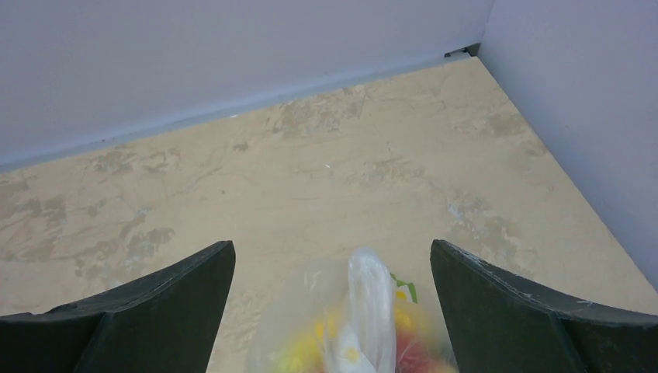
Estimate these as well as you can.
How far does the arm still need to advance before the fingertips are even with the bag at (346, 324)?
around 0.9 cm

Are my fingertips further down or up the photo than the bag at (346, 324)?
up

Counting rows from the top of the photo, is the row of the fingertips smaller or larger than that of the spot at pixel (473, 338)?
smaller

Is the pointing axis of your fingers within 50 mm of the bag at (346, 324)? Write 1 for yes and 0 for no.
0

